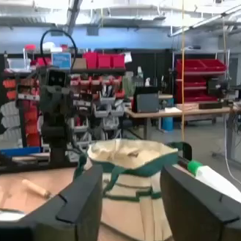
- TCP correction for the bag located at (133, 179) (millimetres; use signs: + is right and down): (26, 125)
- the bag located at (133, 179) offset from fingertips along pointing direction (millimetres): 200
